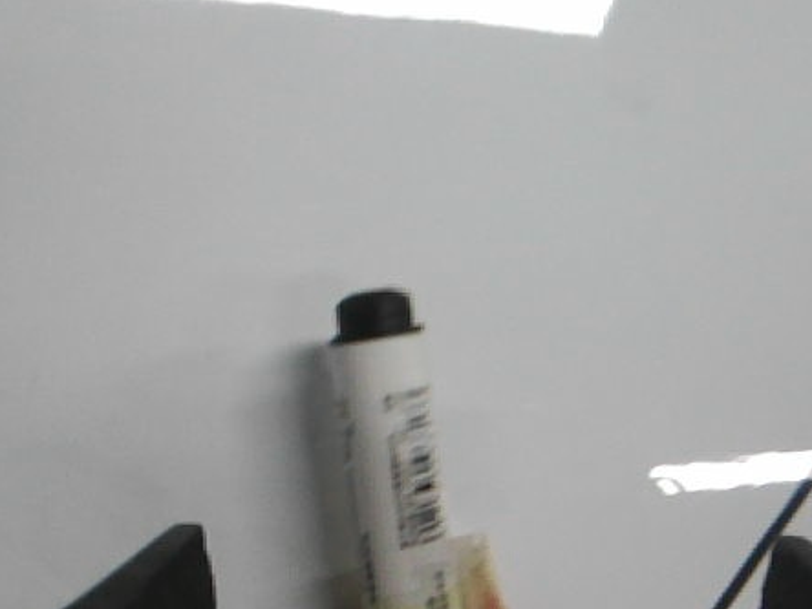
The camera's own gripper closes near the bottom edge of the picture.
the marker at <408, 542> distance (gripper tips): 0.04 m.
